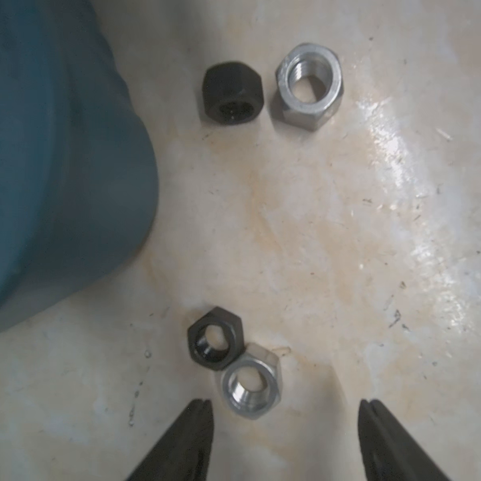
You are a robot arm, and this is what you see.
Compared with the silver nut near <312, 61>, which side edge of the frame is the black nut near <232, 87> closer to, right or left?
left
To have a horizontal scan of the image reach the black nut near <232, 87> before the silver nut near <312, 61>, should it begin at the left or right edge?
left
